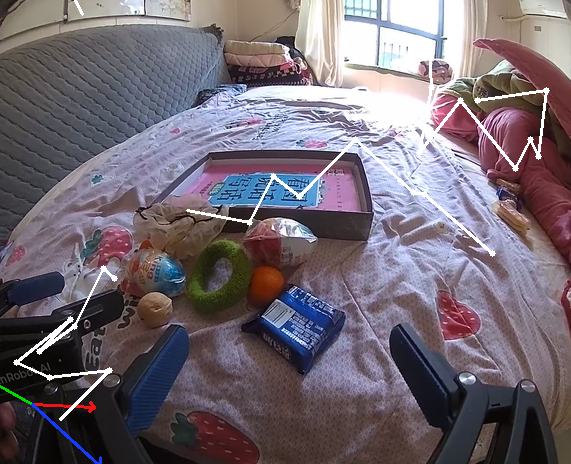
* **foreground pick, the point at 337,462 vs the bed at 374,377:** The point at 337,462.
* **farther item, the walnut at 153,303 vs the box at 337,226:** The box.
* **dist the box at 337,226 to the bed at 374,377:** 17.2 centimetres.
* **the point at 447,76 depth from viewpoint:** 205.6 centimetres.
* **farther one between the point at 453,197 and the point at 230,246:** The point at 453,197.
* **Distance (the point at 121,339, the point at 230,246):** 14.8 centimetres.
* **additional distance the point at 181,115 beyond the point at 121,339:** 77.5 centimetres.
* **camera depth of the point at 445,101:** 77.7 centimetres.
